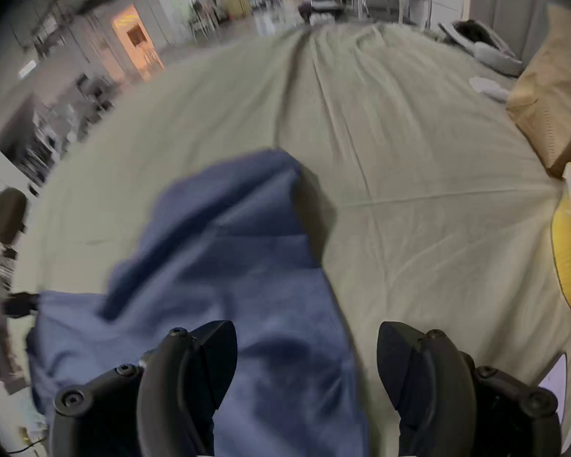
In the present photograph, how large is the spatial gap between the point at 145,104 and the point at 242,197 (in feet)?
1.687

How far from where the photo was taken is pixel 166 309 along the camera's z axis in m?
0.141

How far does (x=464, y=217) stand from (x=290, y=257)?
0.142 meters

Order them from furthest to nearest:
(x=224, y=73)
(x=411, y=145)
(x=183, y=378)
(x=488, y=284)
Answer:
(x=224, y=73)
(x=411, y=145)
(x=488, y=284)
(x=183, y=378)

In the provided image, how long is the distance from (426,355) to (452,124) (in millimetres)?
242

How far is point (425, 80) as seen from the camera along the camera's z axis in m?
0.212

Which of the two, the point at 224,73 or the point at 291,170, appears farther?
the point at 224,73

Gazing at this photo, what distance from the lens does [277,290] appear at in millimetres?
133

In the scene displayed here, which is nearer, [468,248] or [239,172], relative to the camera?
[468,248]

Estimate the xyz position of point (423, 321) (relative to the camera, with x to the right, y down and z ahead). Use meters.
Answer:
(0.086, 0.059, 0.104)

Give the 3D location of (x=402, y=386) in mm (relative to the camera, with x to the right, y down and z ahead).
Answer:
(48, 68, 62)

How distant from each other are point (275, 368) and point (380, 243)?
10.8 cm

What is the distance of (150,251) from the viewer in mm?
154

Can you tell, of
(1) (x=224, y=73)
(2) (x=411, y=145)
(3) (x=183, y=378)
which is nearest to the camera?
(3) (x=183, y=378)

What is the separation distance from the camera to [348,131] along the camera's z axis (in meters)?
0.188

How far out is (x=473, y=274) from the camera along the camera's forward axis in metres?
0.106

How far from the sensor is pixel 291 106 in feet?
0.746

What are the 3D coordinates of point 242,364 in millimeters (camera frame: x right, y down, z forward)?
(-29, 86, 114)

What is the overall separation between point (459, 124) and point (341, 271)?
0.737 ft

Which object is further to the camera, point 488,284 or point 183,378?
point 488,284

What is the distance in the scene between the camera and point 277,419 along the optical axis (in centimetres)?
9.4

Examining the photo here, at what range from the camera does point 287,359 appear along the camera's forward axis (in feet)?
0.370
